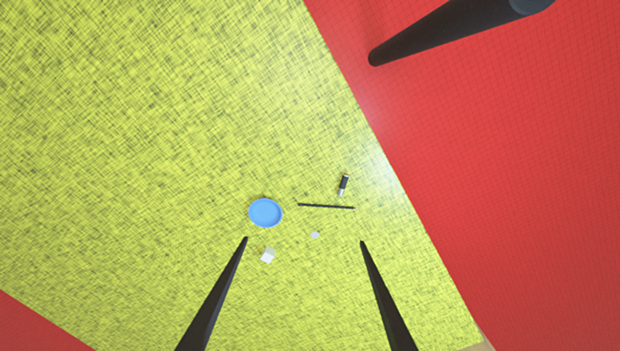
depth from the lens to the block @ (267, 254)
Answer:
approximately 20.5 inches
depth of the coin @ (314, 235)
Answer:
approximately 20.8 inches
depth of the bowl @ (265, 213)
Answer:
approximately 19.8 inches
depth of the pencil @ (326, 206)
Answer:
approximately 19.4 inches
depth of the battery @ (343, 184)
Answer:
approximately 18.3 inches
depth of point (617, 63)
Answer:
approximately 46.2 inches
